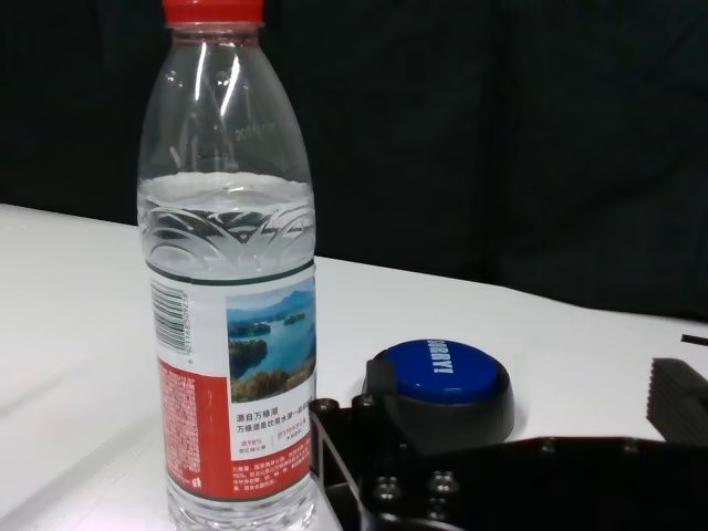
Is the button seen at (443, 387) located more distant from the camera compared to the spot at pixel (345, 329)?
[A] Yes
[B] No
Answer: B
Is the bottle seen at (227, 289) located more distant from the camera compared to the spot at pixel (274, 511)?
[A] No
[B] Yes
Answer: A
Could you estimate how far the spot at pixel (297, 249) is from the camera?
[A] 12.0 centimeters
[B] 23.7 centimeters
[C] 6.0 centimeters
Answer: B
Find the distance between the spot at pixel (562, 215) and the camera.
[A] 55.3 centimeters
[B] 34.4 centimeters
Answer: A
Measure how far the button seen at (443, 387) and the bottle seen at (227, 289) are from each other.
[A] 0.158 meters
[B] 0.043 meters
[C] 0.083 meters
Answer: A
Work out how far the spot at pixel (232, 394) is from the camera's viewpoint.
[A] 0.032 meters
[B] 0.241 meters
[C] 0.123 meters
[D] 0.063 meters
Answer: B
